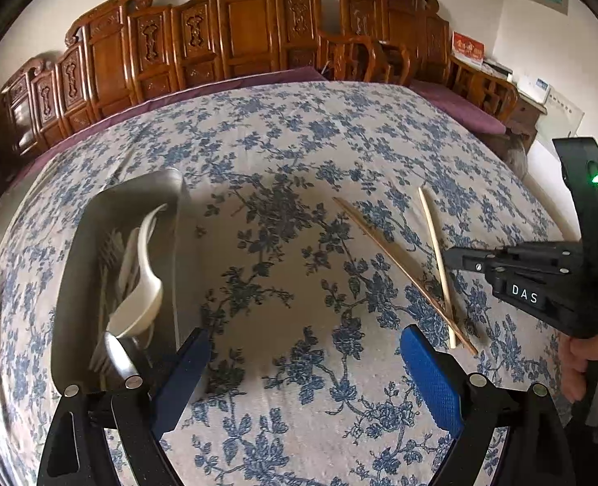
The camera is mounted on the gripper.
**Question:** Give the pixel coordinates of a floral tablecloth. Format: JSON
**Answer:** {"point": [290, 153]}

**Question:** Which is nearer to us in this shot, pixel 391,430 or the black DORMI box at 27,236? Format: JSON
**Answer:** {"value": null}

